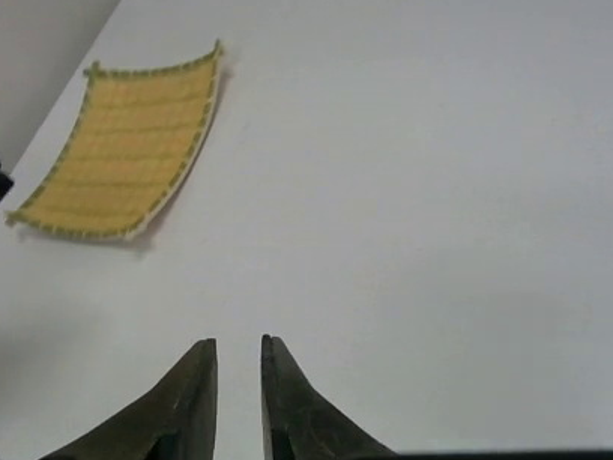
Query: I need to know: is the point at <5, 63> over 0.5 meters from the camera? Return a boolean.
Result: true
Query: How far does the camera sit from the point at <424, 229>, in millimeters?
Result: ~403 millimeters
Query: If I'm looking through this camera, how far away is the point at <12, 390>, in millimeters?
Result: ~505 millimeters
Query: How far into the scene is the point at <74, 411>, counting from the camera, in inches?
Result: ~18.0 inches
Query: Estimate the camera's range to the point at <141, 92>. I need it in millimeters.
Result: ~640 millimeters
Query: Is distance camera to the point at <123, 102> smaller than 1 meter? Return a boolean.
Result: true
